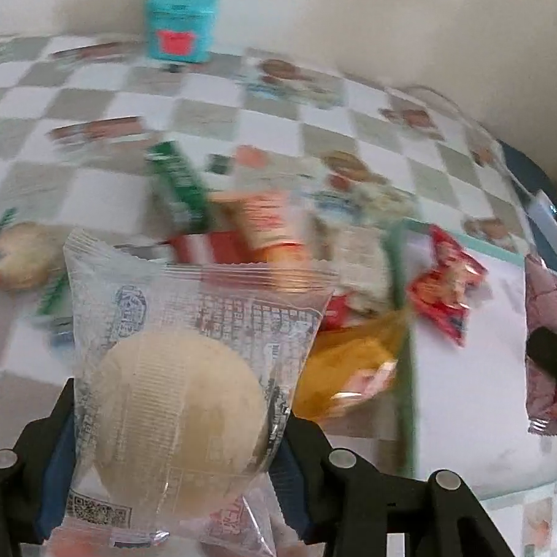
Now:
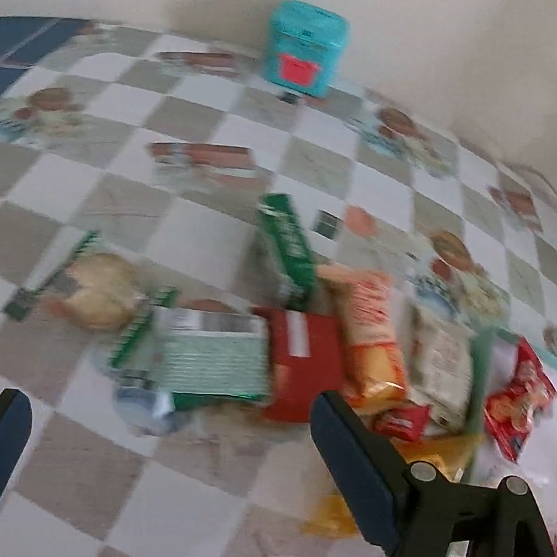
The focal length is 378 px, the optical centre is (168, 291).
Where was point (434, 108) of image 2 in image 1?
[315, 51]
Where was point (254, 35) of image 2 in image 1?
[136, 22]
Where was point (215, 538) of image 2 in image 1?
hidden
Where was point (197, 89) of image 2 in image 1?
[88, 77]
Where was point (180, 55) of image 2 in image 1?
[71, 52]
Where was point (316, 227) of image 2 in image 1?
[209, 168]
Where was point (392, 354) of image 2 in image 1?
[295, 252]
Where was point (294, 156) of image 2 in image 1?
[183, 115]
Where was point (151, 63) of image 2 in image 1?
[46, 64]
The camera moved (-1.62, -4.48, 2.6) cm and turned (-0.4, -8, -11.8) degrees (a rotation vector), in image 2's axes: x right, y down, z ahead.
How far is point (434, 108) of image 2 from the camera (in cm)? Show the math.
Same point in image 1: (315, 51)
Lens distortion: too large to triangulate
Depth ≈ 34.0 cm
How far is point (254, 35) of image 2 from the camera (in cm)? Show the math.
Same point in image 1: (136, 22)
Lens distortion: too large to triangulate
Depth ≈ 38.5 cm
